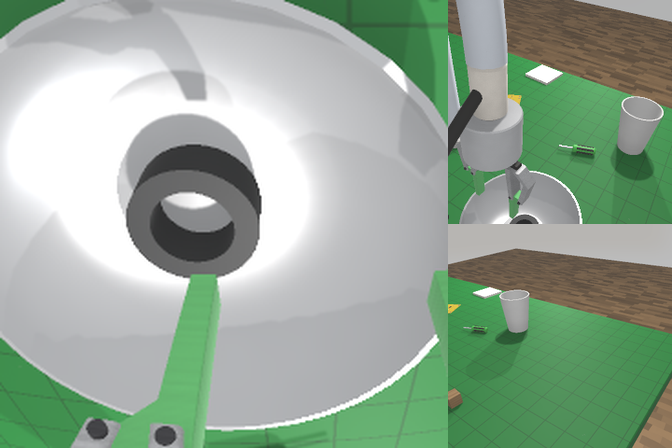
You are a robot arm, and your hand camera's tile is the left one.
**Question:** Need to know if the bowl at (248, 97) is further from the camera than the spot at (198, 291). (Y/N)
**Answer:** Y

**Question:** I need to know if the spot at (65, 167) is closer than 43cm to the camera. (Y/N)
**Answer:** Y

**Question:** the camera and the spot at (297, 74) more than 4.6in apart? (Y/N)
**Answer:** Y

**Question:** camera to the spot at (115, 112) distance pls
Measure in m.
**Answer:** 0.175m

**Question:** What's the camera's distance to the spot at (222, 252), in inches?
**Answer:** 7.4in

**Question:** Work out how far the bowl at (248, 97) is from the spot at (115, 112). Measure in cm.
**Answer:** 4.9cm

